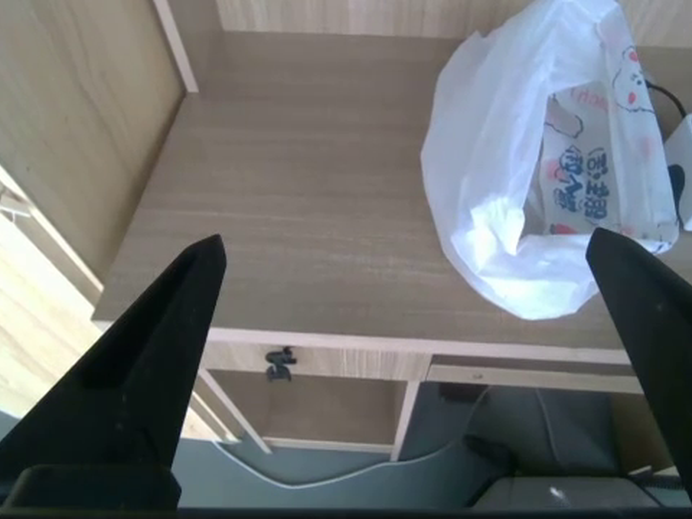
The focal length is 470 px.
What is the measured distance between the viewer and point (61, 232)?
17.19 inches

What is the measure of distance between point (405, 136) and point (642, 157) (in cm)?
25.4

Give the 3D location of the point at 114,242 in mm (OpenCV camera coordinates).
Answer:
(-248, -17, 514)

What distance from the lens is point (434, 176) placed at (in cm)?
45.5

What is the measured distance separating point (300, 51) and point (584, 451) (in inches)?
39.55

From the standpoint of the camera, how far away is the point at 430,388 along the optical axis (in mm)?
1117

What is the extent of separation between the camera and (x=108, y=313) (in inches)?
17.46

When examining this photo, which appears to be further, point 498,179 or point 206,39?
point 206,39

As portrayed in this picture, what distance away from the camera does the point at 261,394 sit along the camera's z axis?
92.0 cm

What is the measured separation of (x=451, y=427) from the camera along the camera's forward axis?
1.065 m

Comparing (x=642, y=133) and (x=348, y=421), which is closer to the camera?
(x=642, y=133)

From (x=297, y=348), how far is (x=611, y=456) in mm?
910

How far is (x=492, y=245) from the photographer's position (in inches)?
14.13

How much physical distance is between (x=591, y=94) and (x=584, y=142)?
0.055m

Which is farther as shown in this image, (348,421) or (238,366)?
(348,421)

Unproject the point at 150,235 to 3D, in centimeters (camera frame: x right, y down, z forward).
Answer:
(-19.9, -2.4, 49.0)

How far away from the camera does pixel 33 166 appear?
399 millimetres
